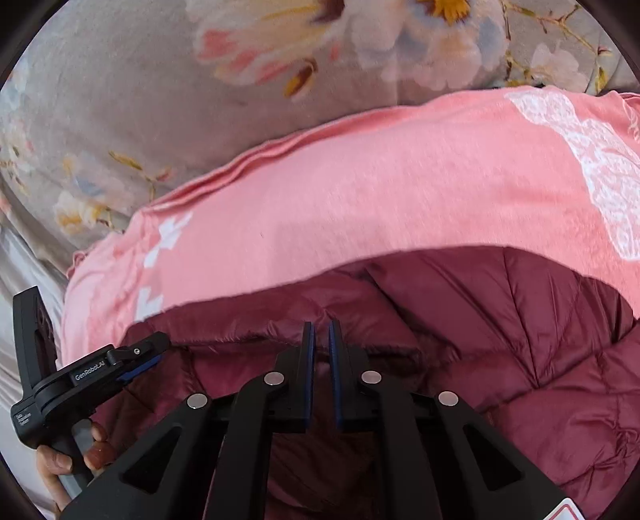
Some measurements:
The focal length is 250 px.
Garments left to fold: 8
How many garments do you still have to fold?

8 garments

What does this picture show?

It shows a black gripper with its jaws over a maroon quilted garment, with pink and floral fabrics behind it.

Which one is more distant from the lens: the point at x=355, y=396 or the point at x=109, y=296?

The point at x=109, y=296, I'd say.

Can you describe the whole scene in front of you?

A shiny maroon quilted puffer item lies bunched up in front of my black gripper jaws, with a pink fabric with white patterns behind it. Further back is a pale floral-patterned fabric. On the left, a hand is holding a black device marked "Genrobotics" or something similar.

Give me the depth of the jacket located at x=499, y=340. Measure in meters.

0.097 m from the camera.

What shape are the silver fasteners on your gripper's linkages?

They are round.

